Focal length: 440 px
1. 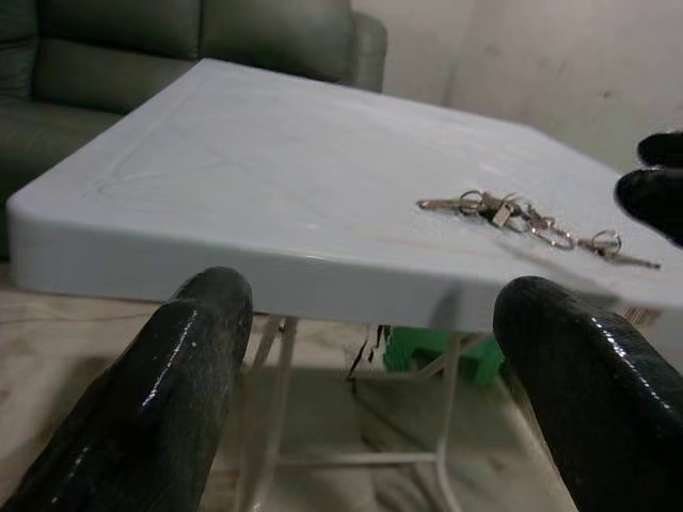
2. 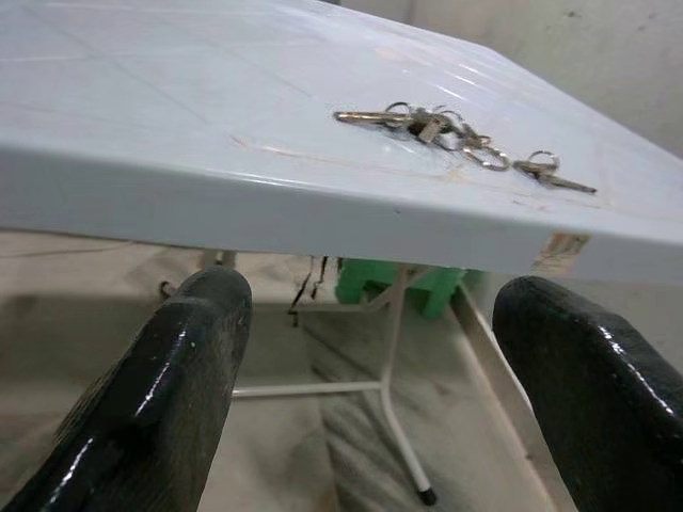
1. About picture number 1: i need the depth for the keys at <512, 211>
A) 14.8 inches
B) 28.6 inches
A
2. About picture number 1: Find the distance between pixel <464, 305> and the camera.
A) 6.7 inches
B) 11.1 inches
B
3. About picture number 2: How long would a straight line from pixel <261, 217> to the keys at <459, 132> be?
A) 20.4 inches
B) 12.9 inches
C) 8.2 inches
C
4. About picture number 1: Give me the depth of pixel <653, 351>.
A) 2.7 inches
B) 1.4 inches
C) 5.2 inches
A
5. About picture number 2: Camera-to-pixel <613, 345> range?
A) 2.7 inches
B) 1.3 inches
A
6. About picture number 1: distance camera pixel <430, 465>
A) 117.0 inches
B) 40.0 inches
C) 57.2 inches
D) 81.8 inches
B
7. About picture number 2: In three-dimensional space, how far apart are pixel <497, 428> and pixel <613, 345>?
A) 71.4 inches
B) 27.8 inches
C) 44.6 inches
C
